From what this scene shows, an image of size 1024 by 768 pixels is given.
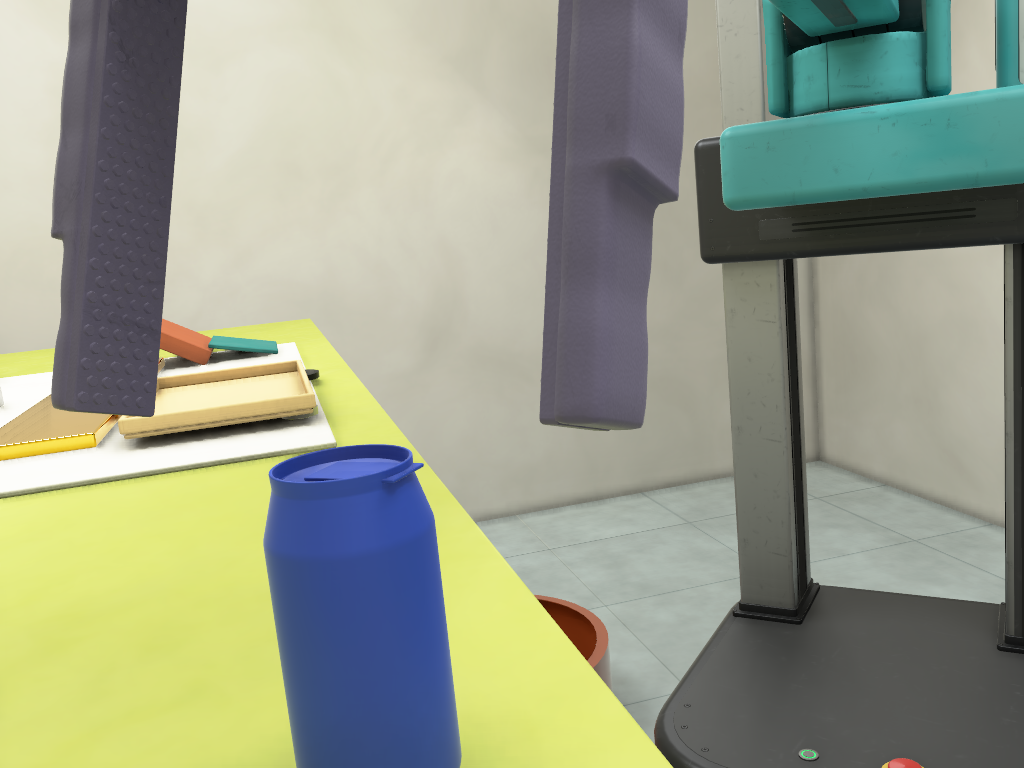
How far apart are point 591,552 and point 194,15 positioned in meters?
1.76

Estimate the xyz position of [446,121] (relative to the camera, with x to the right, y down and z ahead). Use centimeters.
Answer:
(-18.7, -75.0, 258.2)

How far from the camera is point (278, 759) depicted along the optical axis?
0.25 m

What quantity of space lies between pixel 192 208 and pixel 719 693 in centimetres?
191.7

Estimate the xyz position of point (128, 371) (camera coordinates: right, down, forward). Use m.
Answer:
(-0.100, -0.003, 0.234)

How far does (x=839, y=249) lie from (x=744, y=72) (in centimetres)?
27.3

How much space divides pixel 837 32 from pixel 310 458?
915mm

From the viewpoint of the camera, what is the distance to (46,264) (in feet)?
7.73

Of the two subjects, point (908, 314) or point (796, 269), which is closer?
point (796, 269)

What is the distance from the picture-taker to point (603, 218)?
0.15m

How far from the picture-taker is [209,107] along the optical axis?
7.907ft

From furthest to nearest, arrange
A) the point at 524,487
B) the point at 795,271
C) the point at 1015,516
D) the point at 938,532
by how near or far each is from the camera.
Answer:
the point at 524,487
the point at 938,532
the point at 795,271
the point at 1015,516

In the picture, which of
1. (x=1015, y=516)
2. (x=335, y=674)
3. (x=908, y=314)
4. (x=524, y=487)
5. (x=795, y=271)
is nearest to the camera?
(x=335, y=674)

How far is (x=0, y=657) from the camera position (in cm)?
34.0

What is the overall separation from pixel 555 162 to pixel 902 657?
1.21 metres

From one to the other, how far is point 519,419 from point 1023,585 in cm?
173.3

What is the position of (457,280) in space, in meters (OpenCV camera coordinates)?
(-0.160, -0.304, 2.653)

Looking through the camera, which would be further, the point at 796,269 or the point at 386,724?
the point at 796,269

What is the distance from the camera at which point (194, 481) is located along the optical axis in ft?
1.91

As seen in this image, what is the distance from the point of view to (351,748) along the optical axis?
0.20m

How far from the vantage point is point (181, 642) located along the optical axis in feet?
1.11

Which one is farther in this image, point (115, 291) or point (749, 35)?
point (749, 35)

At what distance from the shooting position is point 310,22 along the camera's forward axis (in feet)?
8.03
